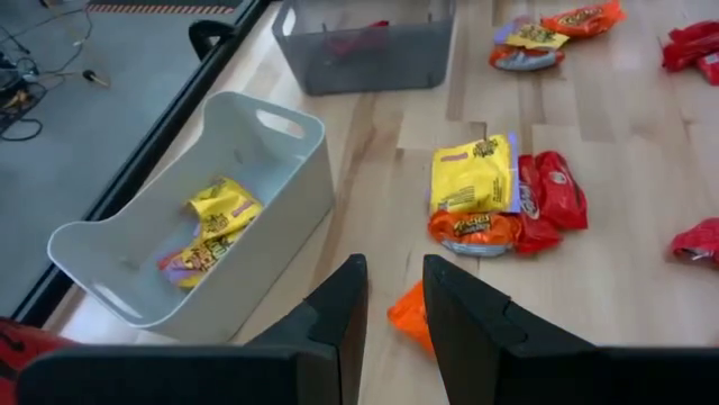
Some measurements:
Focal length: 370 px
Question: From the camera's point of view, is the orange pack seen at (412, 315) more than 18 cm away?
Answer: yes

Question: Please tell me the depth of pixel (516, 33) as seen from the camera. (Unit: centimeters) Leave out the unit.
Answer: 43.3

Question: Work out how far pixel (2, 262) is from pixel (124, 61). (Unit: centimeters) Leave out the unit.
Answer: 147.4

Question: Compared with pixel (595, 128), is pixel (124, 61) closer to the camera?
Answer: no

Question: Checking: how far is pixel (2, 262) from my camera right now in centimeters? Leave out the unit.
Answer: 156.1

